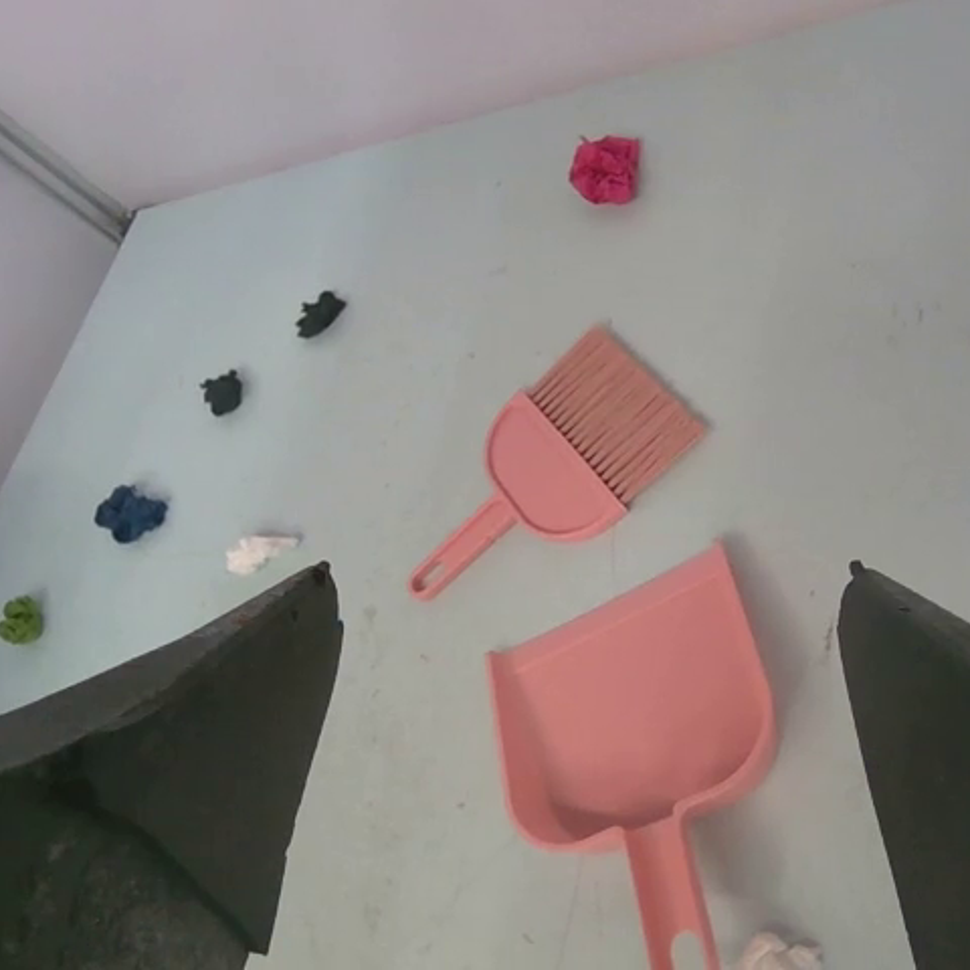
the brush z-depth	20.3 in.
range to the dustpan from gripper tips	11.9 in.
